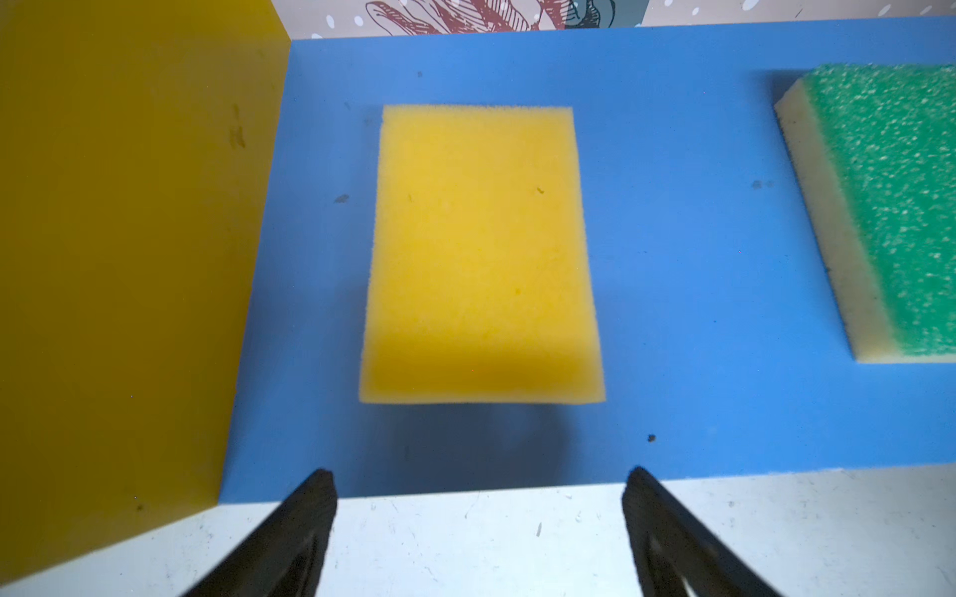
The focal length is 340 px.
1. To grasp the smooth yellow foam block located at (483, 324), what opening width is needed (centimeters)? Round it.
Around 7 centimeters.
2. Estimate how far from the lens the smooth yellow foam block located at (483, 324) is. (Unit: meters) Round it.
Around 0.10 meters.
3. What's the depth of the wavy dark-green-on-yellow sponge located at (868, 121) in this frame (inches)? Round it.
Around 5 inches.
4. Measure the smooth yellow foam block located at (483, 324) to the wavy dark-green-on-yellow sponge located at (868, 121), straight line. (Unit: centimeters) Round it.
Around 17 centimeters.
